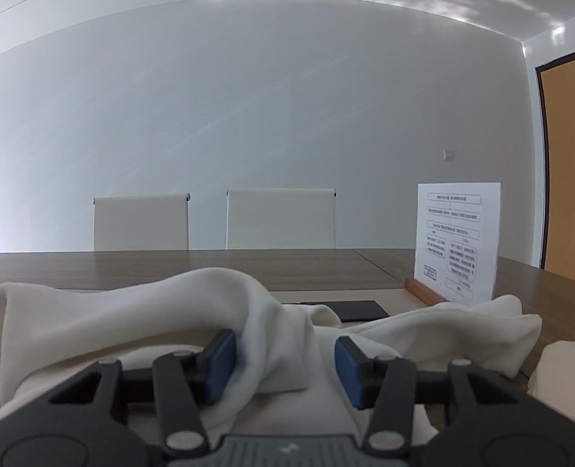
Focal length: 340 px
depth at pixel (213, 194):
2.4 meters
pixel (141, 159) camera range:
2.4 meters
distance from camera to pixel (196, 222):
2.4 meters
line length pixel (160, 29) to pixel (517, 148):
3.2 meters
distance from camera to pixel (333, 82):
2.4 meters
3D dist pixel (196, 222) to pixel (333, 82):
1.4 meters
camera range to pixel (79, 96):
2.3 meters
